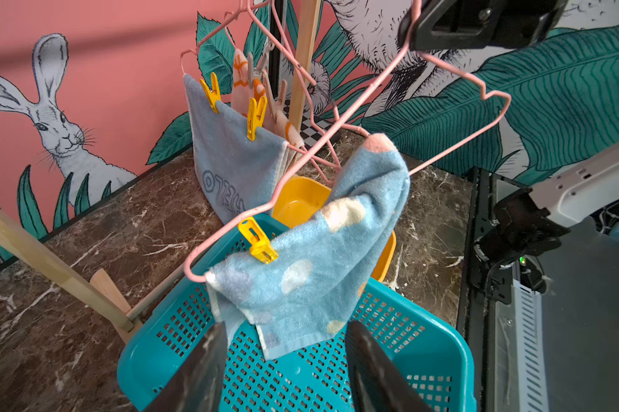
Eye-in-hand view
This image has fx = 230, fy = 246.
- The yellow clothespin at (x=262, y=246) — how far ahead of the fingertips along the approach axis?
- 0.098 metres
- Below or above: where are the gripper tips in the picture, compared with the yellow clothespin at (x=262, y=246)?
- below
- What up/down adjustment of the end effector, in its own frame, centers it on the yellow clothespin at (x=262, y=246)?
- 0.036 metres down
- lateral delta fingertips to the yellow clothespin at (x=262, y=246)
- 0.018 metres to the left
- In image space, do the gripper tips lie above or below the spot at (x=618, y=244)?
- below
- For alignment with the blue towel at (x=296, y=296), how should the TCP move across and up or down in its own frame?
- 0.016 metres to the right, 0.120 metres down
